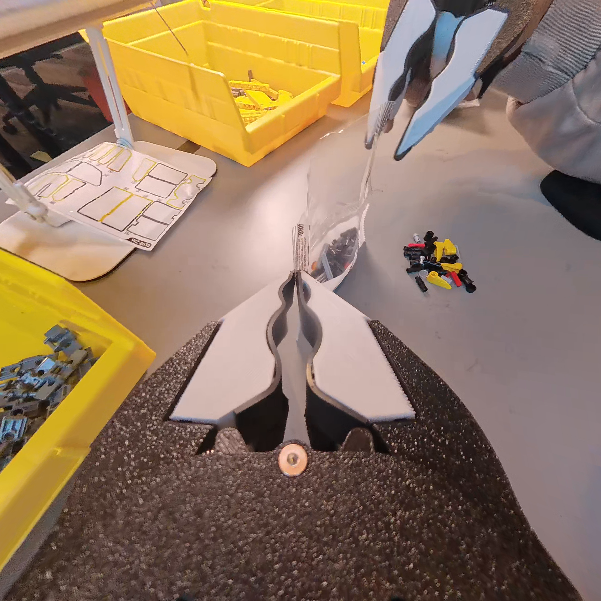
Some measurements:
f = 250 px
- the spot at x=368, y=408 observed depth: 2.6 in
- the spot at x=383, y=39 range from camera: 7.4 in
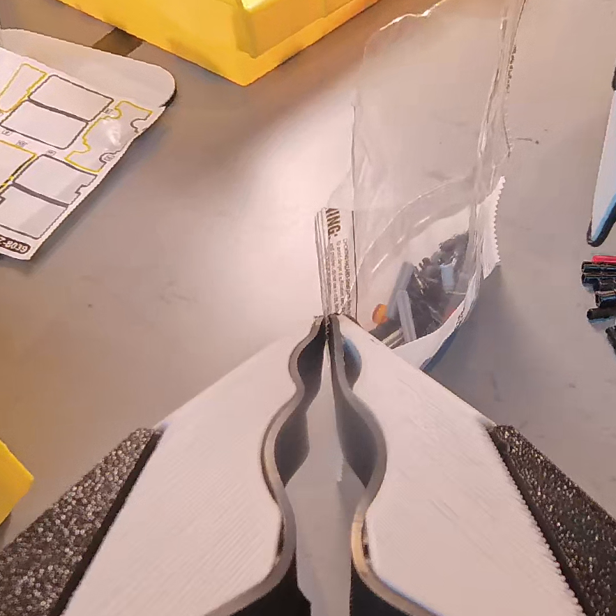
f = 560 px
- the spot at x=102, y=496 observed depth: 3.2 in
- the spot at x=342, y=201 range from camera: 10.9 in
